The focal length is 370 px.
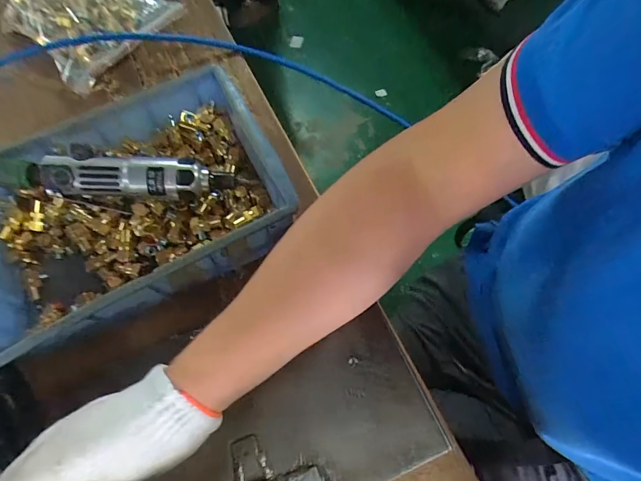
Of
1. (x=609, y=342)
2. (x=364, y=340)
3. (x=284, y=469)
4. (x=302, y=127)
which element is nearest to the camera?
(x=609, y=342)

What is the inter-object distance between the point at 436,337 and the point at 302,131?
3.697 ft

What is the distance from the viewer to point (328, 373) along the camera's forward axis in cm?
32.4

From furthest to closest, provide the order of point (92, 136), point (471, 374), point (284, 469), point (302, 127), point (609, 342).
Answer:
1. point (302, 127)
2. point (471, 374)
3. point (92, 136)
4. point (284, 469)
5. point (609, 342)

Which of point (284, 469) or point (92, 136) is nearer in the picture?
point (284, 469)

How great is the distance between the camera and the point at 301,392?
0.317 m

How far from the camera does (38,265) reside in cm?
36.5

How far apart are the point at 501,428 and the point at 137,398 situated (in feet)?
1.210

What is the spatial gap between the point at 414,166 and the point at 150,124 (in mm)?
292

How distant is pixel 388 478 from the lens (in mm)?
289

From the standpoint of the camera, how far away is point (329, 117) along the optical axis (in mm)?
1400

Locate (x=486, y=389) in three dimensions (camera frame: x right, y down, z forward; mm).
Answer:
(197, 177, 450)

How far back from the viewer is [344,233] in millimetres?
268

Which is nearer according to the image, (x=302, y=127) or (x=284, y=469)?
(x=284, y=469)

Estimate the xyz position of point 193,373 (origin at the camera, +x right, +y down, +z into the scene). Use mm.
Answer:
(-82, 86, 231)

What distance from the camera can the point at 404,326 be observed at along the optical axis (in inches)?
20.40

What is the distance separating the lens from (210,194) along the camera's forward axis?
368 mm

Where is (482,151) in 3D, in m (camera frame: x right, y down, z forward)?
(0.108, -0.060, 0.257)

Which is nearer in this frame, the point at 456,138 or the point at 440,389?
the point at 456,138

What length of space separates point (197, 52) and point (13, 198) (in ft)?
0.996

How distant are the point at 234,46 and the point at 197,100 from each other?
6.72 inches

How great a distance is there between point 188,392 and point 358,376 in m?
0.150

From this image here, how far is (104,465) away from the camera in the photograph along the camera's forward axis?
201 mm
